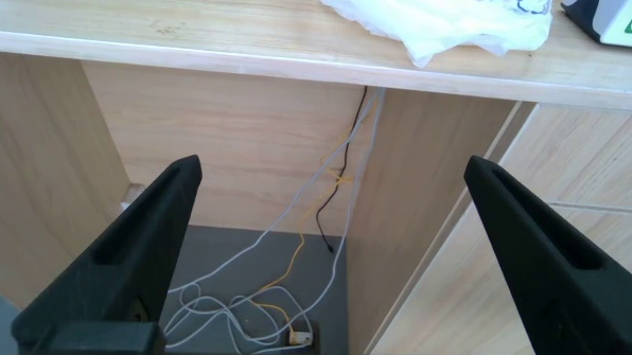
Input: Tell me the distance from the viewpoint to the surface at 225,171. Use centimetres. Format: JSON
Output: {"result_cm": 109.5}
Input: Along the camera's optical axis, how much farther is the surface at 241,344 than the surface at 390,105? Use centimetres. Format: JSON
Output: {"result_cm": 24.3}
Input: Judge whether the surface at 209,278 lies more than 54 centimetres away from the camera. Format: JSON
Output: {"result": true}
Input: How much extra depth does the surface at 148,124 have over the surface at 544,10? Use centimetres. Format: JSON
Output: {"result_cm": 62.9}
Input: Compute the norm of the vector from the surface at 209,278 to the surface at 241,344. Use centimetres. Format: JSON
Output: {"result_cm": 24.3}
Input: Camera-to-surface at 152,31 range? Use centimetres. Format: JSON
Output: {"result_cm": 29.7}
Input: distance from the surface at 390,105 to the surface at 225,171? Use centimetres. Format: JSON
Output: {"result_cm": 55.3}
